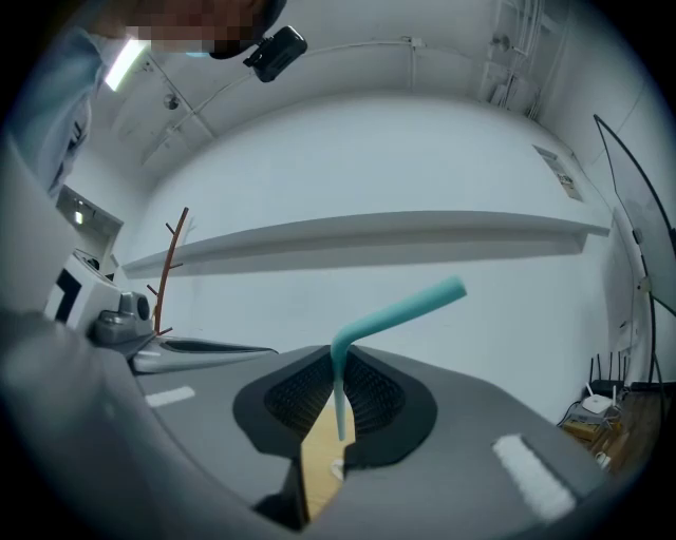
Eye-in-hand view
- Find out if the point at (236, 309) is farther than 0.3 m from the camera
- Yes.
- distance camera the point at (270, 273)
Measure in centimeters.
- 73.0 cm.
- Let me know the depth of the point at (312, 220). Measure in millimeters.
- 601 mm.
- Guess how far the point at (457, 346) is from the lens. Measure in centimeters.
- 48.5 cm.
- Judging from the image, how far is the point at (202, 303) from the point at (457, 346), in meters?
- 1.293 m.
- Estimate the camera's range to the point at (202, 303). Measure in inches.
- 30.0 in.
